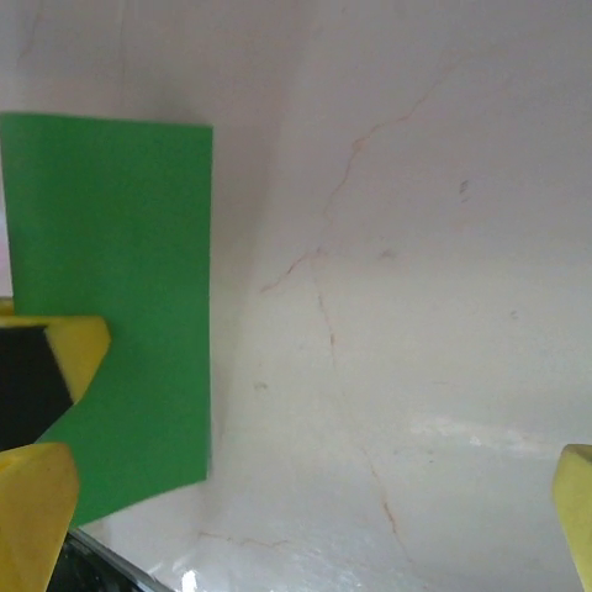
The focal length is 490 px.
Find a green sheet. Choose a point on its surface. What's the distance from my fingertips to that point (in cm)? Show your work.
Where the fingertips would meet: pixel (315, 469), depth ≈ 9.4 cm
Green sheet: pixel (109, 194), depth ≈ 21.7 cm
Ahead = object depth − fingertip depth = 21.7 − 9.4 = 12.3 cm
Right of the fingertips ≈ -9.1 cm
Down from the fingertips ≈ -7.9 cm
Distance = √(ahead² + right² + down²) = √(12.3² + (-9.1)² + (-7.9)²) = 17.2 cm
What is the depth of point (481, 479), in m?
0.164
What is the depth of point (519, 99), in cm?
13.1
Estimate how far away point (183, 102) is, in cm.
23.1
